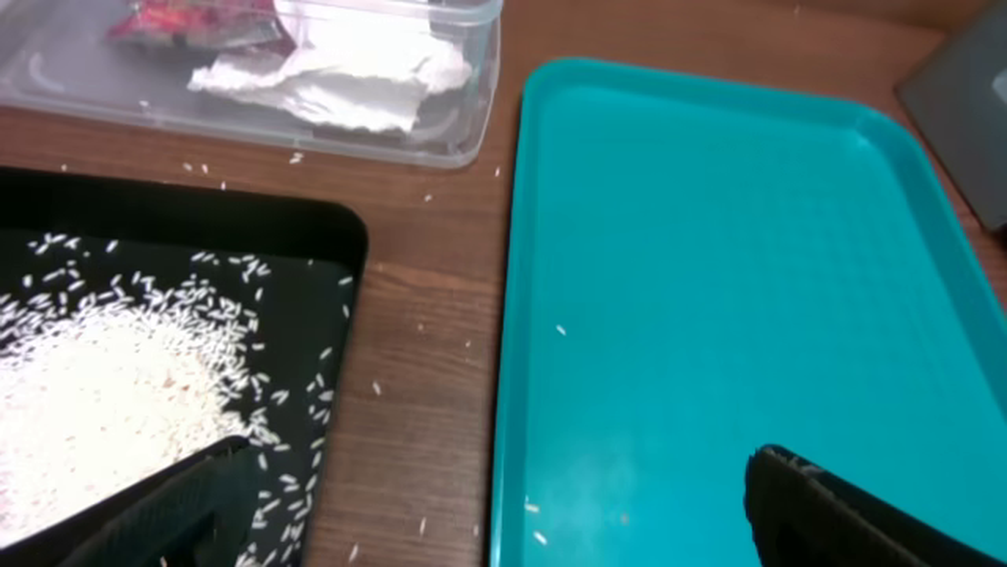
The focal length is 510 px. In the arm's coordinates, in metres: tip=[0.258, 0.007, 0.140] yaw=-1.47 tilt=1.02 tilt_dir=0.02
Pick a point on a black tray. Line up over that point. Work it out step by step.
Black tray: pixel (169, 221)
Spot straight below the gripper: (456, 543)
Offset right in the picture ≈ -0.158 m
Offset up in the picture ≈ 0.143 m
Picture right, in the arm's axes = (cos(yaw), sin(yaw)) = (cos(-1.47), sin(-1.47)) = (0.101, -0.995)
Picture up, in the arm's axes = (-sin(yaw), cos(yaw)) = (0.995, 0.101)
Move = offset right × picture right + offset up × picture up = -0.158 × (0.101, -0.995) + 0.143 × (0.995, 0.101) = (0.126, 0.172) m
Goal = tip + move = (0.258, 0.007) + (0.126, 0.172) = (0.384, 0.179) m
Distance to move = √(0.126² + 0.172²) = 0.213 m
Already lined up (within 0.02 m)? 0.213 ≥ 0.02, so no
